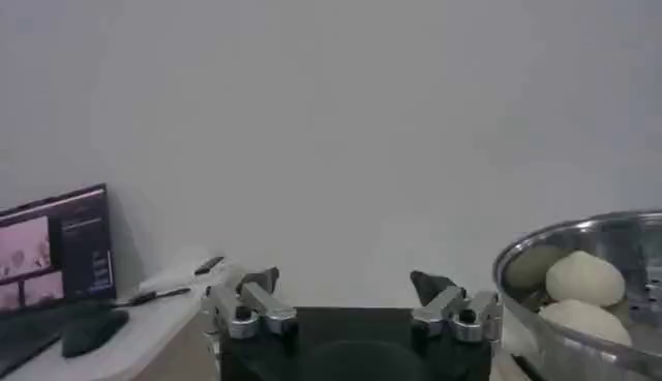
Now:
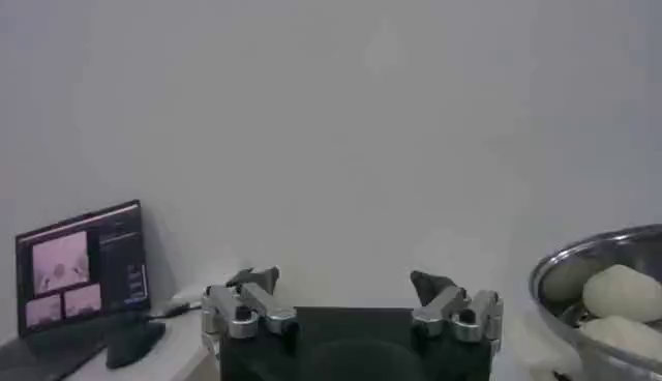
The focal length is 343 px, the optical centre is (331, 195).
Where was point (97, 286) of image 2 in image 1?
[59, 273]
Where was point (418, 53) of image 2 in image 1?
[394, 38]
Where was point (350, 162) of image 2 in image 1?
[324, 148]
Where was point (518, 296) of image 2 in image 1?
[488, 284]
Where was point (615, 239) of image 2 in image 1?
[577, 227]
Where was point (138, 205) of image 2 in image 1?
[104, 189]
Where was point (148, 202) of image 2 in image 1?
[114, 186]
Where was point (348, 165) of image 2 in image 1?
[321, 151]
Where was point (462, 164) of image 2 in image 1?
[436, 152]
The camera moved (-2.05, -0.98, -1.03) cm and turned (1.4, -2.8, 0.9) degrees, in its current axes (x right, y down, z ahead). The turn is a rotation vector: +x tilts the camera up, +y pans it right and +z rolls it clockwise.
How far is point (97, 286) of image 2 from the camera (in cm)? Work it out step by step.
In image 1: (59, 273)
Lens distortion: small
Without the rotation = (59, 273) rotated by (-1.4, 2.8, -0.9) degrees = (85, 283)
Shift in x = 85 - 97 = -12 px
Pixels from centre = 85 - 331 = -246 px
Depth = (focal length * move right - pixels from centre * move ahead) / shift = (343 * (-2.05) - (-246) * (-1.03)) / (-12) = (-703.15 - 253.38) / (-12) = -956.53 / (-12) = 79.7 cm
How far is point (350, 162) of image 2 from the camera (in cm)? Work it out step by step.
In image 1: (324, 148)
Lens distortion: small
Without the rotation = (324, 148) rotated by (-1.4, 2.8, -0.9) degrees = (340, 156)
Shift in x = 340 - 350 = -10 px
Pixels from centre = 340 - 331 = 9 px
Depth = (focal length * move right - pixels from centre * move ahead) / shift = (343 * (-2.05) - 9 * (-1.03)) / (-10) = (-703.15 - (-9.27)) / (-10) = -693.88 / (-10) = 69.4 cm
